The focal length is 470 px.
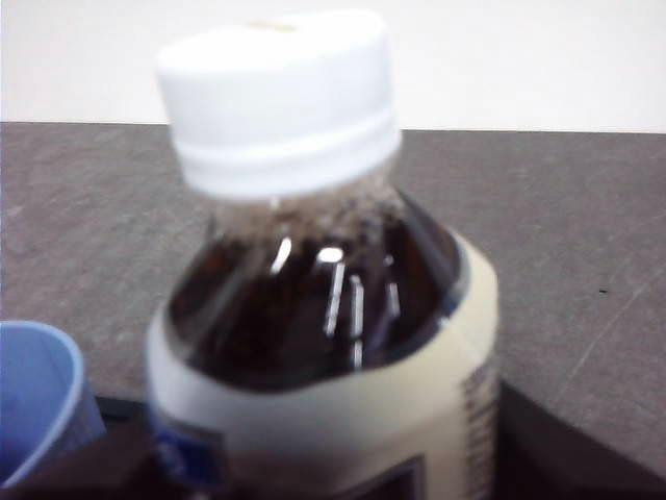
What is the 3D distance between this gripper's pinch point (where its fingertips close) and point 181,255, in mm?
304

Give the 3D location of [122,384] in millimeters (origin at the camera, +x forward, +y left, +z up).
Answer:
(287, 134, -83)

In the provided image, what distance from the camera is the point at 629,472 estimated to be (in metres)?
0.069

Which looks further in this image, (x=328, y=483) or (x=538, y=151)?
(x=538, y=151)

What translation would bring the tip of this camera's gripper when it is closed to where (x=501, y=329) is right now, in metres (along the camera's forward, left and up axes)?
(0.184, -0.103, -0.024)

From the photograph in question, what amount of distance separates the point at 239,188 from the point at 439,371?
32 millimetres

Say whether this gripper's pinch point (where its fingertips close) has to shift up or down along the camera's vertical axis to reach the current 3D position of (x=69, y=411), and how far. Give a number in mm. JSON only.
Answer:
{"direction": "down", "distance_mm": 19}

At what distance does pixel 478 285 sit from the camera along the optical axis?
88 millimetres

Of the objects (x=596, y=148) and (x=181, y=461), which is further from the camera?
(x=596, y=148)

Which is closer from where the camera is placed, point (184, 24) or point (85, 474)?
point (85, 474)

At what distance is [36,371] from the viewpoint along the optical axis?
179 mm

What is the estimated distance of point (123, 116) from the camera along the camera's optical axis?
635 millimetres

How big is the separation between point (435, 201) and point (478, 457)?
387 mm

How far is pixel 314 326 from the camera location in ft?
0.173

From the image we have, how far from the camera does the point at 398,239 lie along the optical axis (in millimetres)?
63

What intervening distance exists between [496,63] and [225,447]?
55.4 centimetres

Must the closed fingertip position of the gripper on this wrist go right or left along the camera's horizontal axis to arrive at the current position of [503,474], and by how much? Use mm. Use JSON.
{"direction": "right", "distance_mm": 27}

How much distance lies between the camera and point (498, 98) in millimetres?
545

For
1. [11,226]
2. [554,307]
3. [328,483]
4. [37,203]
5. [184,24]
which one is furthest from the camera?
[184,24]

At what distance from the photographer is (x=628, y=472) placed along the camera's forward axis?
69mm

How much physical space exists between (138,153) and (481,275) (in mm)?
558

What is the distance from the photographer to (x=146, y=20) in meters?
0.558

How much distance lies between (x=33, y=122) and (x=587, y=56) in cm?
71.2

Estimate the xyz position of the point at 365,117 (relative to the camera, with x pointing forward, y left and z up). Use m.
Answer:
(0.058, -0.003, 0.016)

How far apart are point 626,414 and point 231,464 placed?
0.266m

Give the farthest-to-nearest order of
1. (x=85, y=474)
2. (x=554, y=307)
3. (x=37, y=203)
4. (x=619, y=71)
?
1. (x=619, y=71)
2. (x=37, y=203)
3. (x=554, y=307)
4. (x=85, y=474)

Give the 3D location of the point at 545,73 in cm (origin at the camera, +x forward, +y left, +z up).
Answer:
(52.1, -22.6, 19.3)
